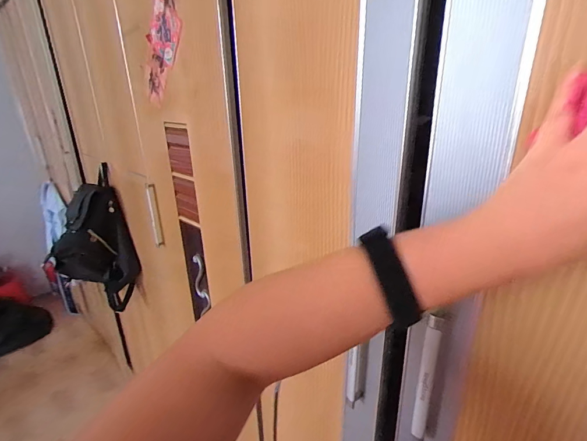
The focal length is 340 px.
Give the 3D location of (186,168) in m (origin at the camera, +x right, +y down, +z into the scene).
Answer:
(-0.275, -0.134, 0.872)

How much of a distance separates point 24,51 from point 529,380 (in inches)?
90.39

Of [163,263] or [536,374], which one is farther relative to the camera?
[163,263]

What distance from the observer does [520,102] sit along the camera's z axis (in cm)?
26.0

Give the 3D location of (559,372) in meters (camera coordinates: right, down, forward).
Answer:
(0.236, 0.135, 0.301)

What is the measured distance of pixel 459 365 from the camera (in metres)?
0.358

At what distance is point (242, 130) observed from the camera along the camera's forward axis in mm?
589

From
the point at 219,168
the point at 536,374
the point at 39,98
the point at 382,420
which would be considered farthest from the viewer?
the point at 39,98

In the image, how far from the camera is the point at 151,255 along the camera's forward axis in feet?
4.308

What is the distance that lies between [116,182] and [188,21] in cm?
85.0

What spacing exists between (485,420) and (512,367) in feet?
0.261

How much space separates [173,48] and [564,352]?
72.3 centimetres

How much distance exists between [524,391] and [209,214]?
0.621 m

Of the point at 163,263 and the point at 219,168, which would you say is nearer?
the point at 219,168

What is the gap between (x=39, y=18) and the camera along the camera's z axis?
1293mm

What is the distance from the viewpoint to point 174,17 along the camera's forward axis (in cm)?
60.9

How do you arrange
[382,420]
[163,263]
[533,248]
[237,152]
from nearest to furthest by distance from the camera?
[533,248], [382,420], [237,152], [163,263]

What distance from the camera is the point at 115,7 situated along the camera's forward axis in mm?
748

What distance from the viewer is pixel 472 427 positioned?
371mm

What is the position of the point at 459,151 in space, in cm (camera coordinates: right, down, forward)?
(14.8, -6.1, 30.1)

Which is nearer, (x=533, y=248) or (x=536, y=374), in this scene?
(x=533, y=248)

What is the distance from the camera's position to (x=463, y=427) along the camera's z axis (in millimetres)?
376

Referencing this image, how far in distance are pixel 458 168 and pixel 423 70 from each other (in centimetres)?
9.3
